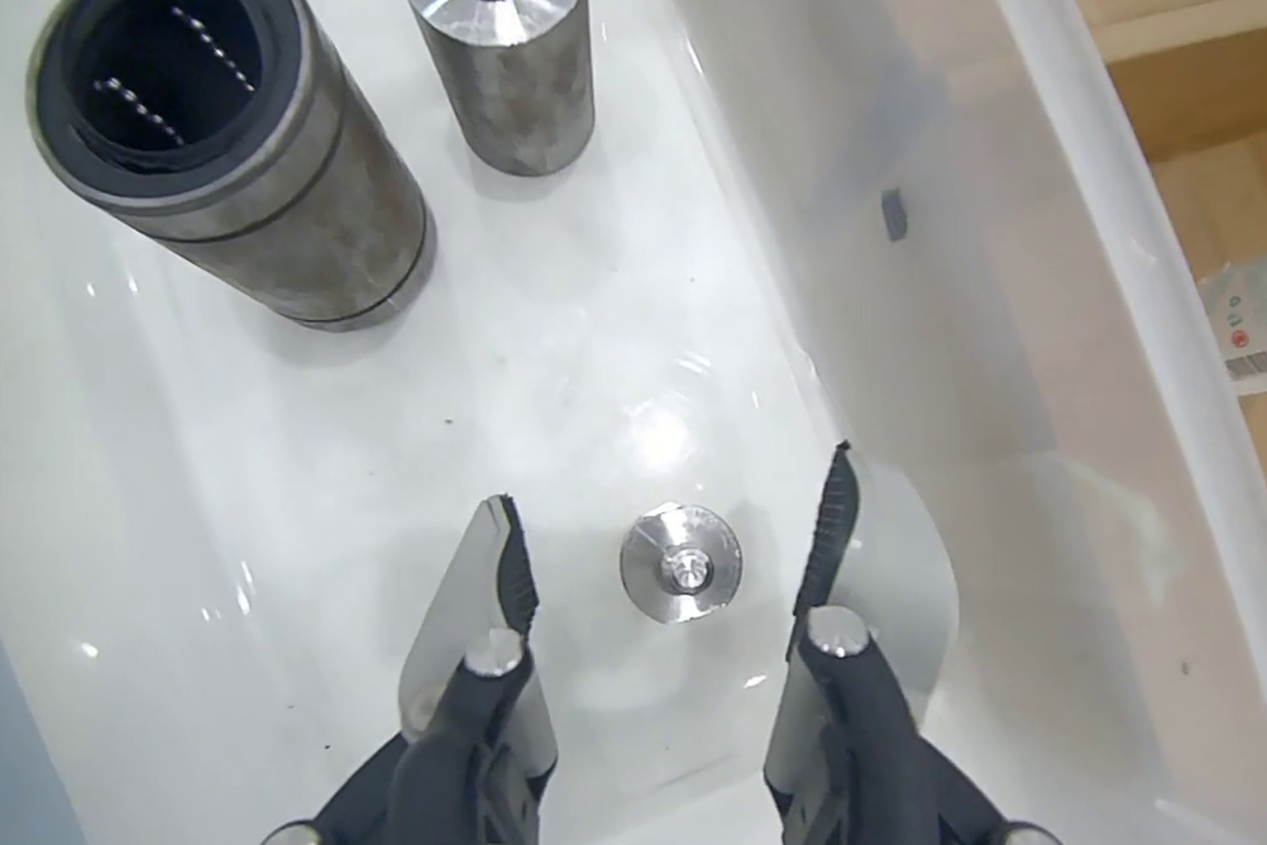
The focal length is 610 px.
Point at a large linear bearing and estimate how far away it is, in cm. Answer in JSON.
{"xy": [233, 125], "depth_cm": 9.6}
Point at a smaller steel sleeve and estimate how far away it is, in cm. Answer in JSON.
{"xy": [516, 44], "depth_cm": 12.0}
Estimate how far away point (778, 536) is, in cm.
17.5
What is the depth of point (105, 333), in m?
0.157
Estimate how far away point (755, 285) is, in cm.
17.5
